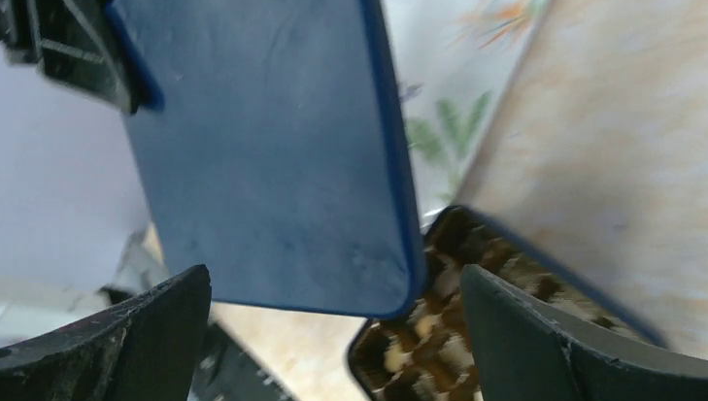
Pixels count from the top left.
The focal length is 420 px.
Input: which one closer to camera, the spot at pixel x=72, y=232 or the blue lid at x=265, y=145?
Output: The blue lid at x=265, y=145
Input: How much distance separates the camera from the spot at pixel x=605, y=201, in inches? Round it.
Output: 13 inches
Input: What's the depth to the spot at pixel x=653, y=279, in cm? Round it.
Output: 30 centimeters
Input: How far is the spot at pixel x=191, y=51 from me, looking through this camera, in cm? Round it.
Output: 21 centimeters
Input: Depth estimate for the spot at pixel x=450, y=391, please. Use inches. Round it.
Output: 13 inches
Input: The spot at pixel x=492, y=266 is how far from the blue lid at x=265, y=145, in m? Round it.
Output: 0.22 meters
